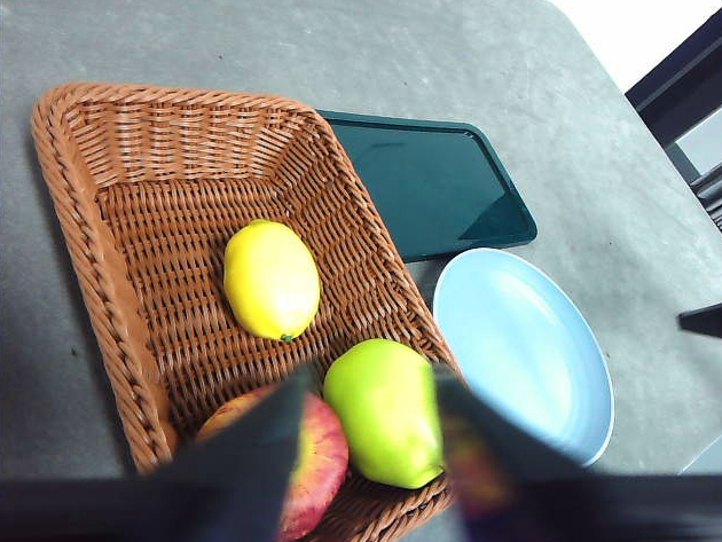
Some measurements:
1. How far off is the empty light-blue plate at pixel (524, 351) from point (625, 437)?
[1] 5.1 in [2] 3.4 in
1
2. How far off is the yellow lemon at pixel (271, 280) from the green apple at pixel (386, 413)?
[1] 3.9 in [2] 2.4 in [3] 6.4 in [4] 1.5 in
1
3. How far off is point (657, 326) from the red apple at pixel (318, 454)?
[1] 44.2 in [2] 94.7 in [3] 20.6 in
3
